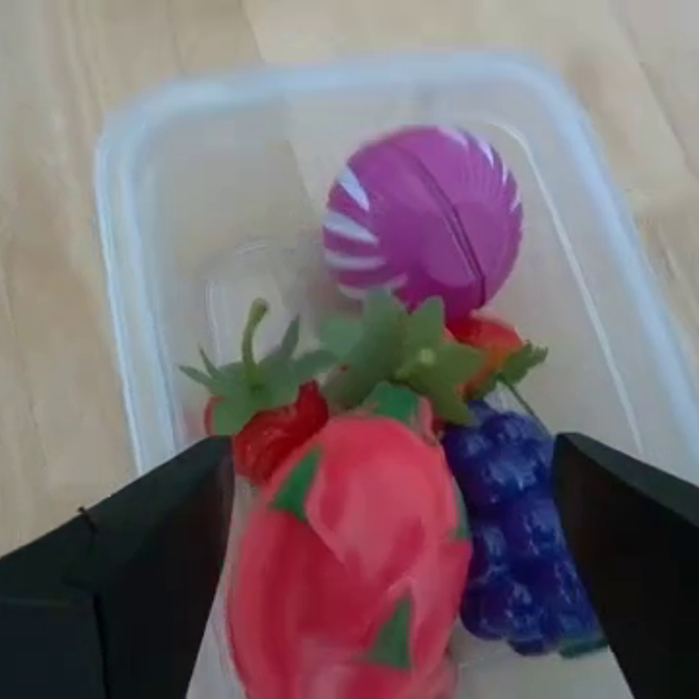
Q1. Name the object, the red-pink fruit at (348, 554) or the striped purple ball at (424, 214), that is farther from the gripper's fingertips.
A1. the striped purple ball

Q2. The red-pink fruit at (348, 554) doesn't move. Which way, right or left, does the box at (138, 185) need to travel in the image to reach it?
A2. right

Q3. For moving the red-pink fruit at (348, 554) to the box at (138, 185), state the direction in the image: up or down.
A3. up

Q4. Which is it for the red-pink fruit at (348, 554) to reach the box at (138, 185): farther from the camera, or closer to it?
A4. farther

